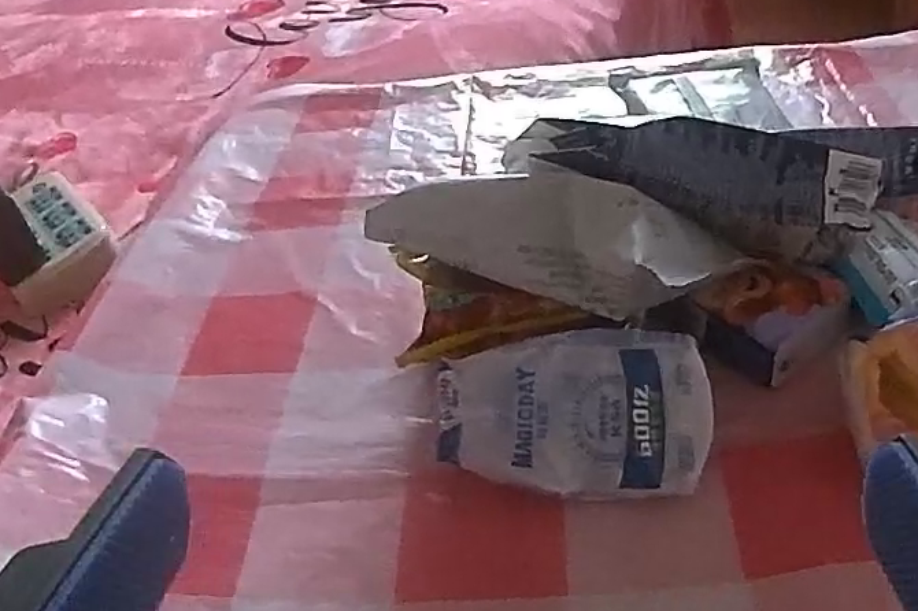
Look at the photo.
Input: If you read the image row by row starting at the bottom edge, which of the crumpled grey wrapper at (539, 247) or the white MAGICDAY packet at (580, 418) comes up first?
(1) the white MAGICDAY packet
(2) the crumpled grey wrapper
Output: 1
Input: Which side of the frame, right or left, holds the dark foil bag at (741, 166)?
(1) right
(2) left
Output: 1
Input: Imagine arms parked at each side of the frame. Which arm, right or left, would need to stretch less to reach the dark foil bag at (741, 166)?
(1) right
(2) left
Output: 1
